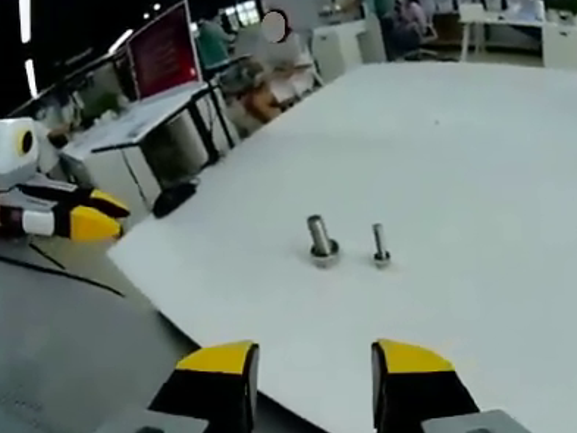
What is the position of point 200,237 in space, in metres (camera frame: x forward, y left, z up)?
(0.520, 0.152, -0.036)

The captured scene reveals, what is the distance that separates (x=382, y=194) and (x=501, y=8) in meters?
5.169

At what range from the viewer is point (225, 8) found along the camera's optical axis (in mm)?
4342

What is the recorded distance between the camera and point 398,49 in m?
3.634

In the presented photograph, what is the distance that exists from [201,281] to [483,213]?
0.403m

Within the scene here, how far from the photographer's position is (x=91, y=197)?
283 mm

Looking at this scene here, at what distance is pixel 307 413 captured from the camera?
9.45 inches

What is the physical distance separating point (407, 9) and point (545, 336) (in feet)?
14.889

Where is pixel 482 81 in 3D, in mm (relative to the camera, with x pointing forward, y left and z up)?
(725, -570, 397)

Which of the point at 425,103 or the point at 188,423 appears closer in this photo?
the point at 188,423

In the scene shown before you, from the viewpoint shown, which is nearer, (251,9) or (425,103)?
(425,103)

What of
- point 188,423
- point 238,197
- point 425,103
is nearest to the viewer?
point 188,423

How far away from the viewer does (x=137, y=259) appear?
1.744 ft

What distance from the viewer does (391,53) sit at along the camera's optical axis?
11.989 feet

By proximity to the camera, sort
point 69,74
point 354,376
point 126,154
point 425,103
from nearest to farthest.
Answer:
point 354,376 < point 425,103 < point 126,154 < point 69,74

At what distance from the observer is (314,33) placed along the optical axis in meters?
3.316

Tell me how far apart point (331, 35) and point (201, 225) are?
11.400 ft

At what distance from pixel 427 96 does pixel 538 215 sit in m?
0.528

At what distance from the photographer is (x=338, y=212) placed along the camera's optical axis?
45.8 centimetres

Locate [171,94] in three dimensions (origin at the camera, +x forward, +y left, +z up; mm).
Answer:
(825, 351, 358)

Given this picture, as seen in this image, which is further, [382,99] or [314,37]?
[314,37]

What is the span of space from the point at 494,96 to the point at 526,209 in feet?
1.535

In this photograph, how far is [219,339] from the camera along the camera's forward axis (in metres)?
0.338
